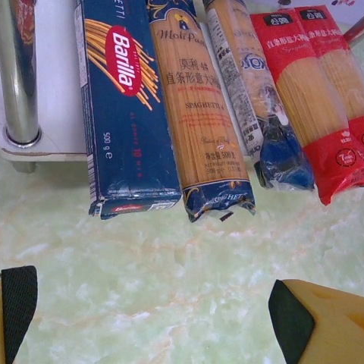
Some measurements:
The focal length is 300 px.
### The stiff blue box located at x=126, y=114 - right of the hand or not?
nope

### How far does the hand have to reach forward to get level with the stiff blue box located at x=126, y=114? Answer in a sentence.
In the pointing direction, the distance still to close between the jaws and the stiff blue box located at x=126, y=114 is 0.178 meters.

